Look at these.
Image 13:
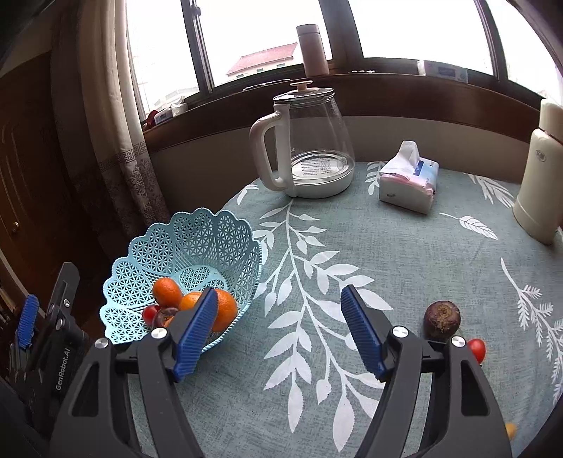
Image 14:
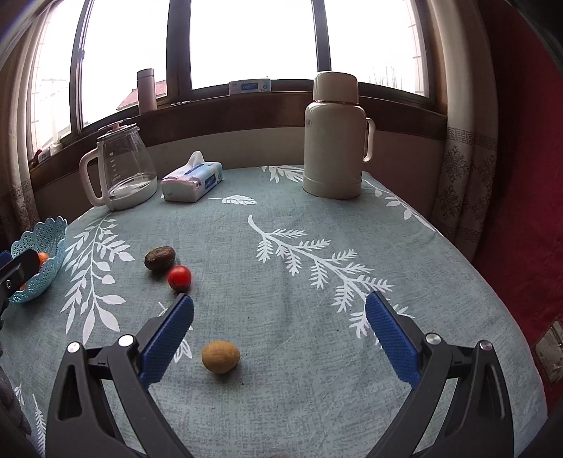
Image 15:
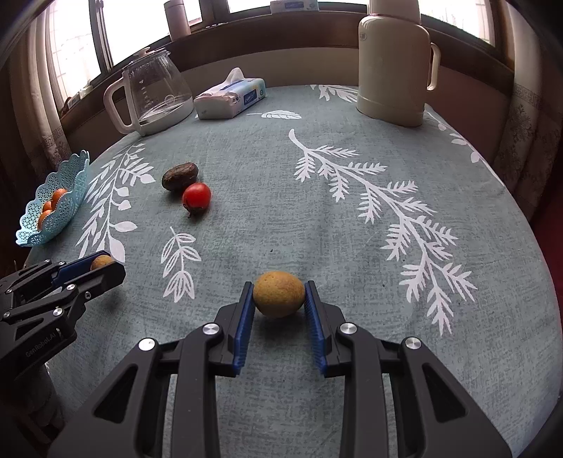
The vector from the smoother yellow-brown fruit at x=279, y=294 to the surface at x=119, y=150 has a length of 0.481 m.
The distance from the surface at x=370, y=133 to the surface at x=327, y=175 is 0.118 m.
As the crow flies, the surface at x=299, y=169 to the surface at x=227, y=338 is 0.175 m.
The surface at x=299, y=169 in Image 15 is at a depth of 0.210 m.
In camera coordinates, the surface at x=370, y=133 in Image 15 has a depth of 0.247 m.
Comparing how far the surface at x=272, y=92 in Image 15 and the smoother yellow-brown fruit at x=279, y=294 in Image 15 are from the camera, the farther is the surface at x=272, y=92 in Image 15.
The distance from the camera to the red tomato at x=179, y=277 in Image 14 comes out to 0.207 m.
